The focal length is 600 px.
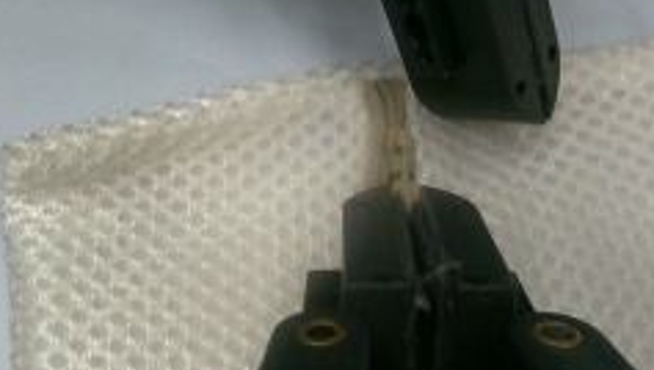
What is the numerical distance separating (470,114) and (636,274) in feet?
0.15

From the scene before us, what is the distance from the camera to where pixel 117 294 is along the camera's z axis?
11.4 cm

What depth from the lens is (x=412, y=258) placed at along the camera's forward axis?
0.266ft

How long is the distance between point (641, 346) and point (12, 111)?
0.14m

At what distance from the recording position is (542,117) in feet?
0.37

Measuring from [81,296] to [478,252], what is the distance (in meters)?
0.08

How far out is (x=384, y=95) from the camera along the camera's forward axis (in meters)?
0.13

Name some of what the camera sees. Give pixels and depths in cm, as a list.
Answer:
- zipper tape [390,122]: 12.7 cm

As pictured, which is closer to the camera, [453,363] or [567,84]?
[453,363]

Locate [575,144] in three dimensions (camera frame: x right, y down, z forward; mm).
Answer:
(53, -8, 126)

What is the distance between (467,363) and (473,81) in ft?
0.17

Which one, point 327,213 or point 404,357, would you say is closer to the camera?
point 404,357

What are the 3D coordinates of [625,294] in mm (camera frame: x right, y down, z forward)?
(58, 21, 114)

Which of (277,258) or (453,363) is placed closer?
(453,363)

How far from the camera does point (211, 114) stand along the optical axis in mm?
126

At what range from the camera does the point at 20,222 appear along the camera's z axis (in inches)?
4.76

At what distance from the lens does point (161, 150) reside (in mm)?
124

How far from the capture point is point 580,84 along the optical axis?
13.0 centimetres
